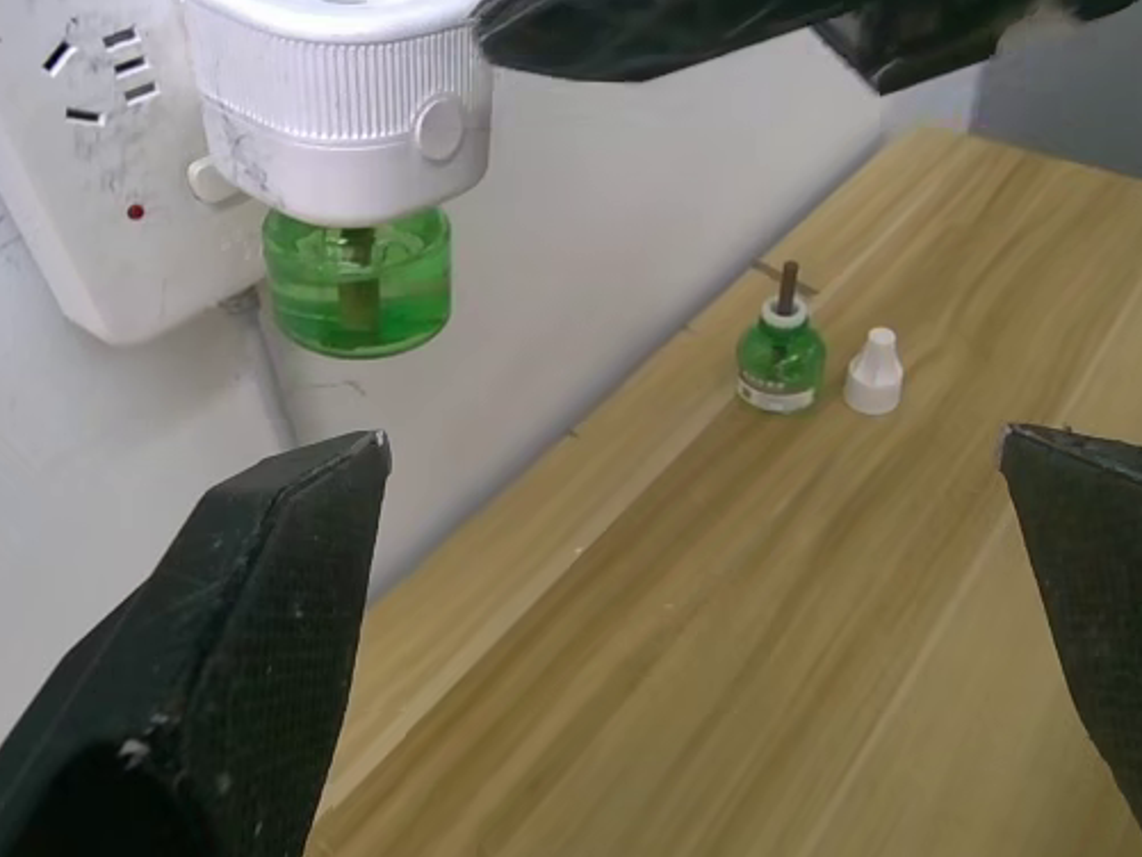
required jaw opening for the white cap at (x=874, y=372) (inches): 1.0
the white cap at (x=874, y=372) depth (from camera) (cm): 42.5
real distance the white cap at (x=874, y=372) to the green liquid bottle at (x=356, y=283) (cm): 28.8
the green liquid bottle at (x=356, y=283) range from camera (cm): 20.0
